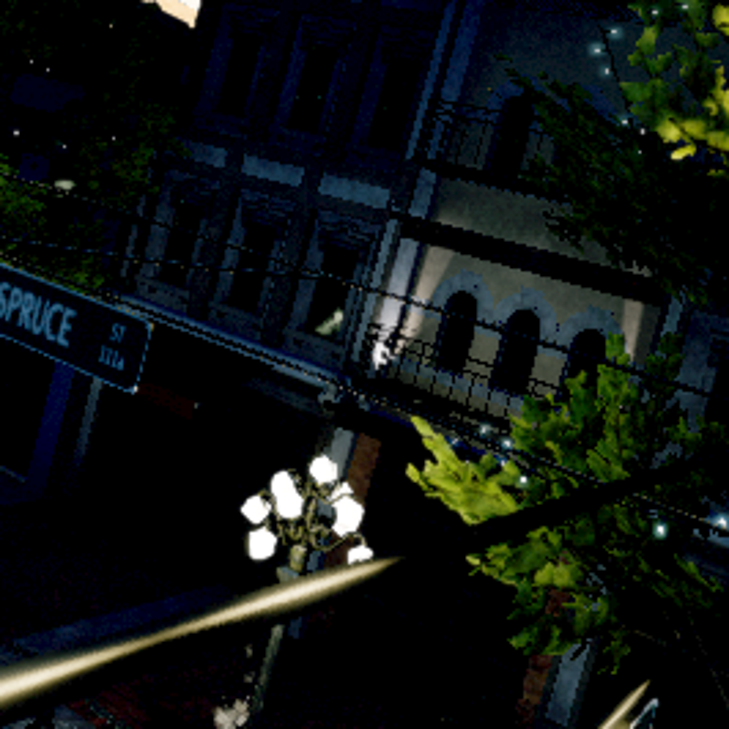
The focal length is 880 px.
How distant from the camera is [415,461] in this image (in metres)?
12.3

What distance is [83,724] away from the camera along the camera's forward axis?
9968 millimetres

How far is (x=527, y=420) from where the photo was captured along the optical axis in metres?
5.54

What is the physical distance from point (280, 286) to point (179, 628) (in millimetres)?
13204

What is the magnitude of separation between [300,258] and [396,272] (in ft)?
5.69

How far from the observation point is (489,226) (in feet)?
39.2

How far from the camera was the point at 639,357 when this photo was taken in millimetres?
10721

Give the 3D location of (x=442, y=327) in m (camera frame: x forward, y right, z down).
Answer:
(12.46, 1.19, -0.57)

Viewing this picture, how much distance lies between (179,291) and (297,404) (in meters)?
3.18

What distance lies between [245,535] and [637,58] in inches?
404

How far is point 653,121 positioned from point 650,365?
2.82 meters

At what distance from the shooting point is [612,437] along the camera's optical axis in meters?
7.72

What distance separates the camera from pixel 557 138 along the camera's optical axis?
23.0 feet

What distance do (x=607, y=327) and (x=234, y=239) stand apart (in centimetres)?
644

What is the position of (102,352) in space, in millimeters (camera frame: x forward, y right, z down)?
(5956, -1645, -107)

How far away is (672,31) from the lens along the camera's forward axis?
10546 millimetres

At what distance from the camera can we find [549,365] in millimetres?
11405

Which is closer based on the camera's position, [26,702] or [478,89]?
[26,702]

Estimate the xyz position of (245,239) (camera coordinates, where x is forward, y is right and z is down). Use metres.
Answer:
(14.33, -1.81, -2.05)
